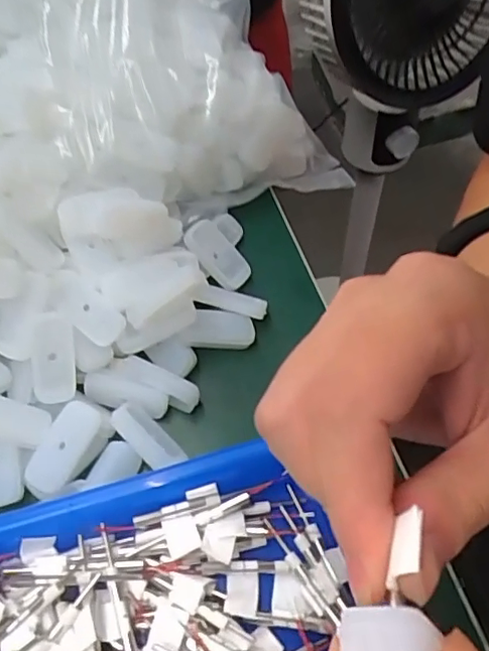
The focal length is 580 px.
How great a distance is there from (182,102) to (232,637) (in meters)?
0.260

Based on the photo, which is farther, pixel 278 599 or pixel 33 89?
pixel 33 89

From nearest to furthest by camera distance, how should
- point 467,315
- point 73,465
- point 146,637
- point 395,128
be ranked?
point 467,315 → point 146,637 → point 73,465 → point 395,128

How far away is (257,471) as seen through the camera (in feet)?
0.862

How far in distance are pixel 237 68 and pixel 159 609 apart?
282 millimetres

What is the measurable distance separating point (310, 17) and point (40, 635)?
0.558m

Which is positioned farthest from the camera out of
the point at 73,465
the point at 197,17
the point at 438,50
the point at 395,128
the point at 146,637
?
the point at 395,128

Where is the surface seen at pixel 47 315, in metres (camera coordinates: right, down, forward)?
(-0.092, -0.004, 0.270)

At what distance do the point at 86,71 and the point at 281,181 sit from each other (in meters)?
0.128

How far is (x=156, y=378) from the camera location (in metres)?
0.290

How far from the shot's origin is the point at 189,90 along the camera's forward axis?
31.3cm

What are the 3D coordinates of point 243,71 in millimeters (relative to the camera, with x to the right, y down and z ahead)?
(-1, -147, 334)

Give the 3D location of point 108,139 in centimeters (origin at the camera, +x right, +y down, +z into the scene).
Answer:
(-7.1, -9.7, 30.0)

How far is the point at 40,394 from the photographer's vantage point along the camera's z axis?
0.271 meters

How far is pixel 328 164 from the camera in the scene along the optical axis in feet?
1.242

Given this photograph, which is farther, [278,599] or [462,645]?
[278,599]

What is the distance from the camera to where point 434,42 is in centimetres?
57.9

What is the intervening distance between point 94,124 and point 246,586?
9.31 inches

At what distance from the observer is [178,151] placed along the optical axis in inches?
12.43

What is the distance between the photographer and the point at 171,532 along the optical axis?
256mm

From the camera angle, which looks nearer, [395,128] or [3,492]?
[3,492]

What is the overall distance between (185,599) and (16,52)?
0.958 ft

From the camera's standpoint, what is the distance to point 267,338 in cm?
32.0
